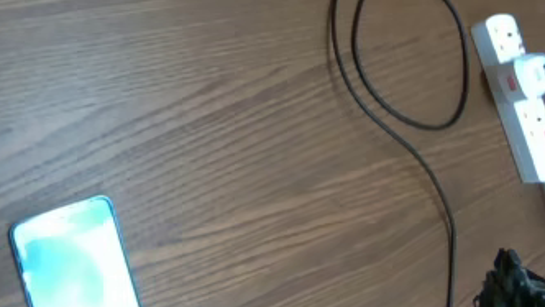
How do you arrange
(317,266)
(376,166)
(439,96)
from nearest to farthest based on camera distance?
(317,266), (376,166), (439,96)

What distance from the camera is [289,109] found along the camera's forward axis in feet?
1.699

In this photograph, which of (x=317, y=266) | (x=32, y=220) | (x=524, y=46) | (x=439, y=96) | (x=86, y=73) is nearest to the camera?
(x=32, y=220)

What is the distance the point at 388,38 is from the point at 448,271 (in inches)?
10.27

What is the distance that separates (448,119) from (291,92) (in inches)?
8.44

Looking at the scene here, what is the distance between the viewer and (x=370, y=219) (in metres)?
0.554

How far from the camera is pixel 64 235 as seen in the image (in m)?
0.395

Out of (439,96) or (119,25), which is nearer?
(119,25)

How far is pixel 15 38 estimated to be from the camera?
15.59 inches

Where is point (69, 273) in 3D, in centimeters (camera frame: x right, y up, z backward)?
(-15.1, -8.8, -39.5)

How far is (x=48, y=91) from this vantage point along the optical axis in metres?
0.405

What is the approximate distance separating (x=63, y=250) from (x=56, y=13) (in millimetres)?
187

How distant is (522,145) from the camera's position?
663mm

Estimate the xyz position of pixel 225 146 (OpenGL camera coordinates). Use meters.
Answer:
(-0.043, 0.007, -0.479)

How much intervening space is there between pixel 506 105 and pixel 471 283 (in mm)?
214

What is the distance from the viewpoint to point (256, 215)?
48.8 centimetres

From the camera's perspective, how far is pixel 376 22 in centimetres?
58.9

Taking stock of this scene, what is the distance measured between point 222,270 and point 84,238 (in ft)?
0.402

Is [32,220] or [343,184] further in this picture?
[343,184]

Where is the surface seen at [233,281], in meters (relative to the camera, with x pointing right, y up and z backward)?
(-0.034, -0.109, -0.470)

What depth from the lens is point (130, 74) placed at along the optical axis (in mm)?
441

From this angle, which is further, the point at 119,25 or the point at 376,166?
the point at 376,166

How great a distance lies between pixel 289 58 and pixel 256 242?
0.179m
